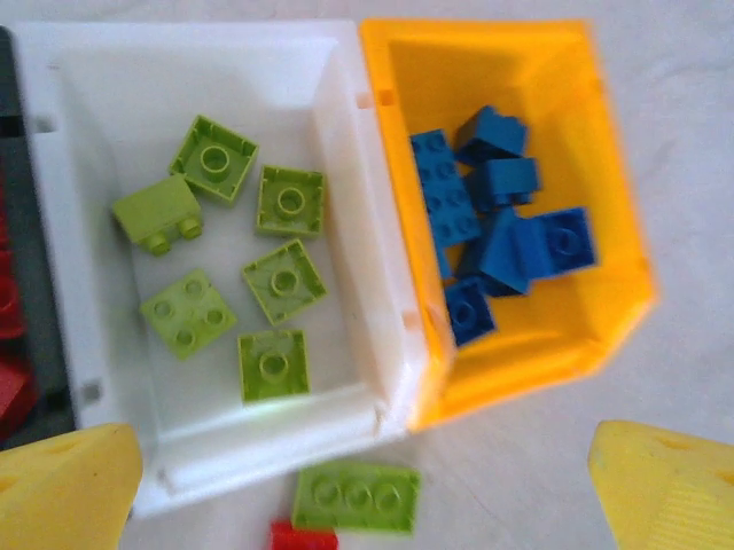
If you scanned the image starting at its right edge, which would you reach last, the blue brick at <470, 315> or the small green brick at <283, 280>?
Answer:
The small green brick
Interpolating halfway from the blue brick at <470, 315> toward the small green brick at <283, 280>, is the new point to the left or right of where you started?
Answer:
Left
